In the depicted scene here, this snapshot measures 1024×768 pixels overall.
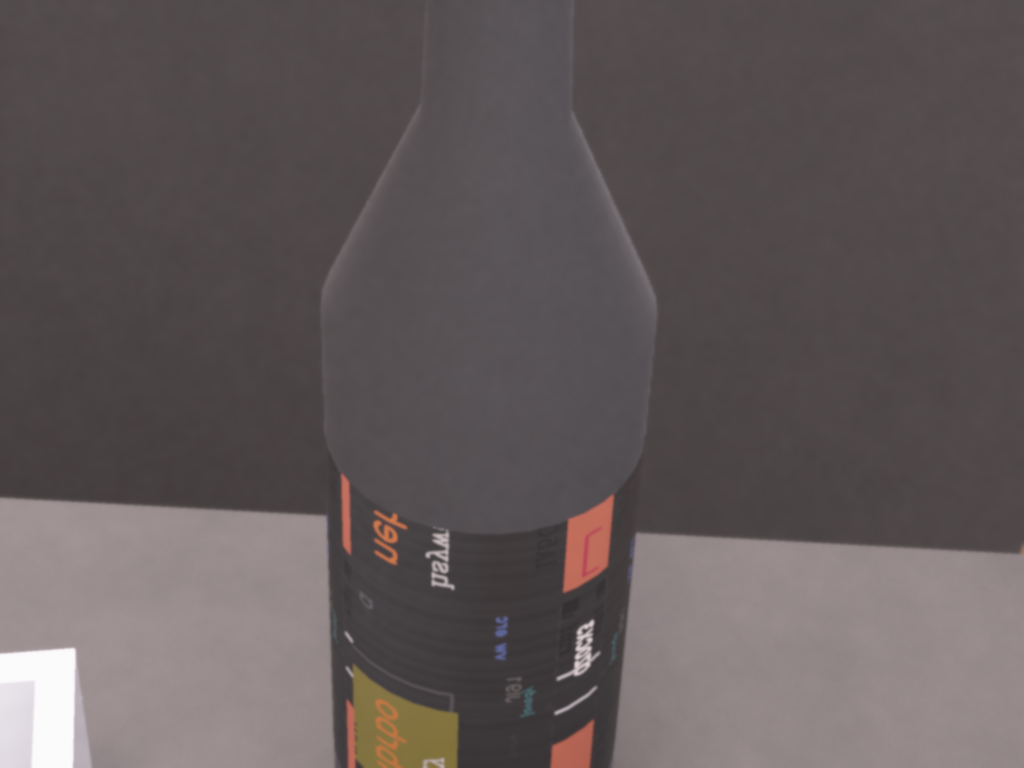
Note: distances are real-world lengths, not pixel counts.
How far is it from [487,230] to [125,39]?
0.501m

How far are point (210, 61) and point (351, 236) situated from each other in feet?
1.503

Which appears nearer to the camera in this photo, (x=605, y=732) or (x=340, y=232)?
(x=605, y=732)

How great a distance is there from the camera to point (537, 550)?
1.583 feet

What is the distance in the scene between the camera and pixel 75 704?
53.8 cm

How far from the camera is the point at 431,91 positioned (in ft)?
1.432

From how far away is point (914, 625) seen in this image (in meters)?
0.666

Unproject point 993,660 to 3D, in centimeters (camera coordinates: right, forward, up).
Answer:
(14.8, 65.6, -8.5)

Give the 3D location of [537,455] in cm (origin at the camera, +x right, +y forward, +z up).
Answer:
(0.6, 46.3, -1.6)

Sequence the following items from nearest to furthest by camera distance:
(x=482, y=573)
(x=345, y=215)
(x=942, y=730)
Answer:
(x=482, y=573) → (x=942, y=730) → (x=345, y=215)

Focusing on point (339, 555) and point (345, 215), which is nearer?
point (339, 555)

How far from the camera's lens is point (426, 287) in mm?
448

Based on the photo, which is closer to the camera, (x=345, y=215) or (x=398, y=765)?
(x=398, y=765)

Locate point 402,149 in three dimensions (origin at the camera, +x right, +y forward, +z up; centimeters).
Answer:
(-2.3, 45.2, 5.0)

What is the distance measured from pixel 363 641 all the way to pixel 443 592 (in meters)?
0.037

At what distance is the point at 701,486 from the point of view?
3.459ft

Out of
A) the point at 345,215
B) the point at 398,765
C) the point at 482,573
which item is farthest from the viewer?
the point at 345,215

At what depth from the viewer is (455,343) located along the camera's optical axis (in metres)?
0.449

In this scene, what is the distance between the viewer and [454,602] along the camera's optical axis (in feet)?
1.611

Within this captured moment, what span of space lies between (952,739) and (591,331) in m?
0.239

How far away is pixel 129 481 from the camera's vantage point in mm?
1069

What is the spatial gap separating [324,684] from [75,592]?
0.287 feet

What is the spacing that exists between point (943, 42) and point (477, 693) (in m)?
0.472
